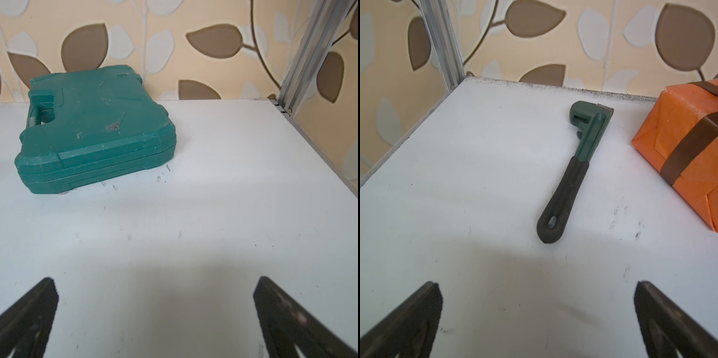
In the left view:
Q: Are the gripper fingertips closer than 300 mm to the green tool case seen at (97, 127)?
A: Yep
